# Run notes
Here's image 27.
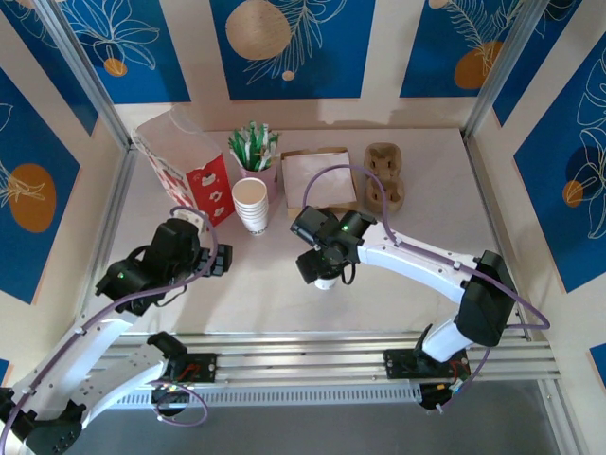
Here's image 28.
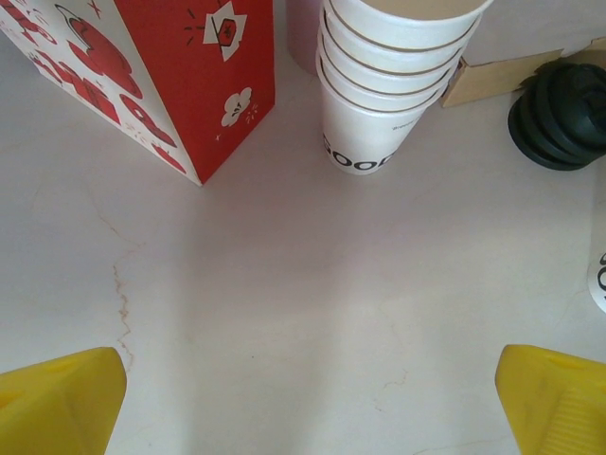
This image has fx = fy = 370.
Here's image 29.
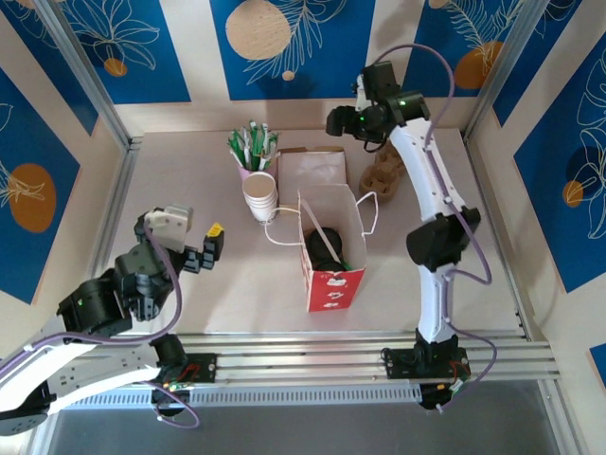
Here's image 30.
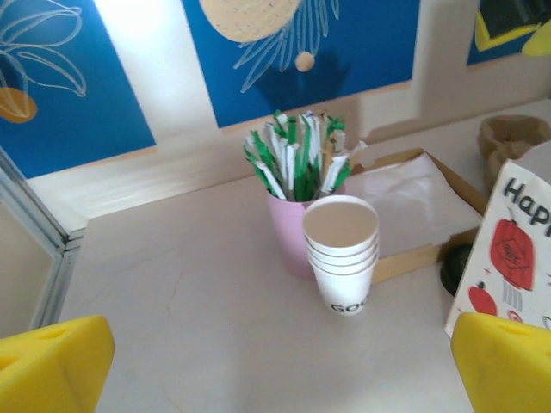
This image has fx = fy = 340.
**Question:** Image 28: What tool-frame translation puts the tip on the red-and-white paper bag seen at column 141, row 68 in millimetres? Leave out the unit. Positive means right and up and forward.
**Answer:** [-89, 63, 144]

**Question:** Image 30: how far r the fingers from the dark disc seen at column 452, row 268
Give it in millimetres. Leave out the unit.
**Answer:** 447

